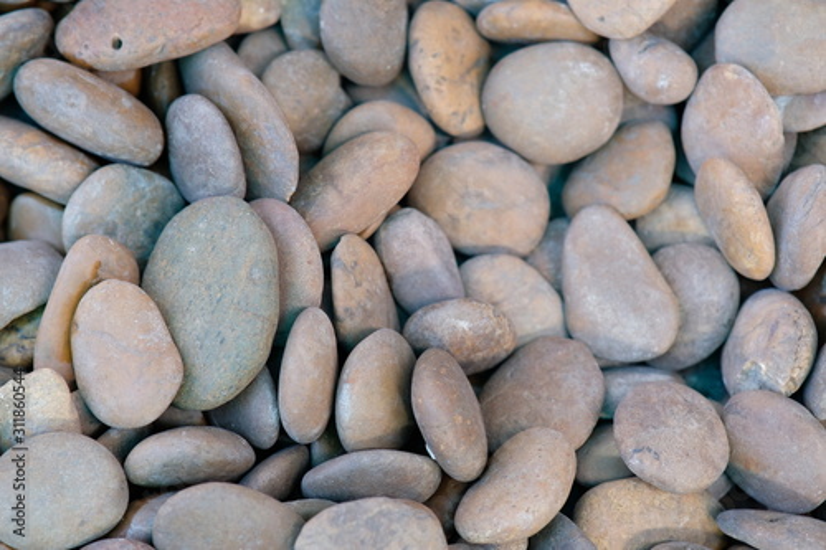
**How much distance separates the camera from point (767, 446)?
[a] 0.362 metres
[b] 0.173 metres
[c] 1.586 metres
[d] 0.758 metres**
[a]

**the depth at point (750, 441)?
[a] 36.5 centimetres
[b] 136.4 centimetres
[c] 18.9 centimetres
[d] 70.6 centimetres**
[a]

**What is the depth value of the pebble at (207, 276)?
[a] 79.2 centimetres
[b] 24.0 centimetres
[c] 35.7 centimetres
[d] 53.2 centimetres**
[c]

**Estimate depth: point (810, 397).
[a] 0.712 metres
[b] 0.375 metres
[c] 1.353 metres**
[b]

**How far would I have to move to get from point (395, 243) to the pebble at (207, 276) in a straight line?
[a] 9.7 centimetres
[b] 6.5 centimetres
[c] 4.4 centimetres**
[b]

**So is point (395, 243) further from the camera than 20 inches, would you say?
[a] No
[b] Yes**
[a]

